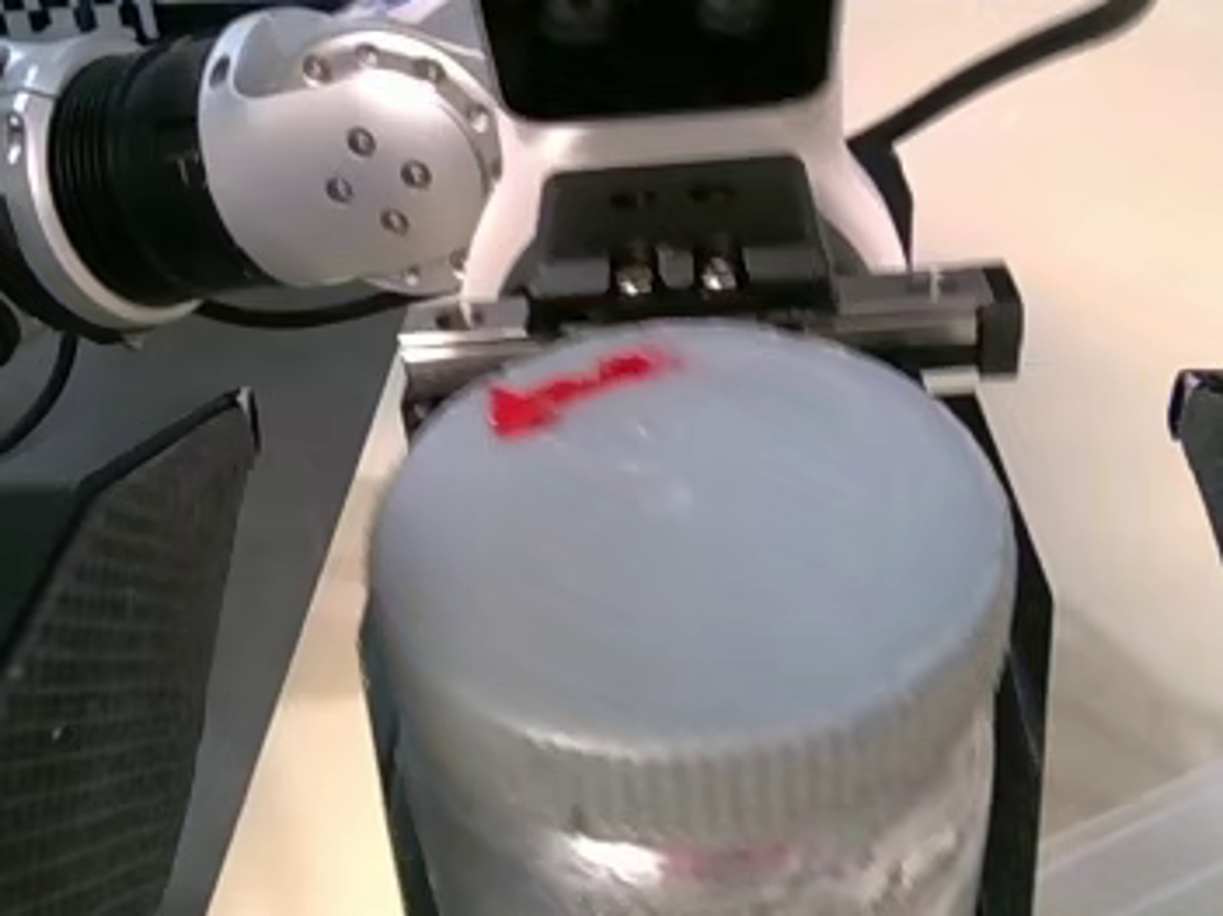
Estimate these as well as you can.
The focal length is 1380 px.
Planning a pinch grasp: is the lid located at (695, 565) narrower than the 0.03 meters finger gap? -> no
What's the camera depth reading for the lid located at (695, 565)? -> around 0.096 meters
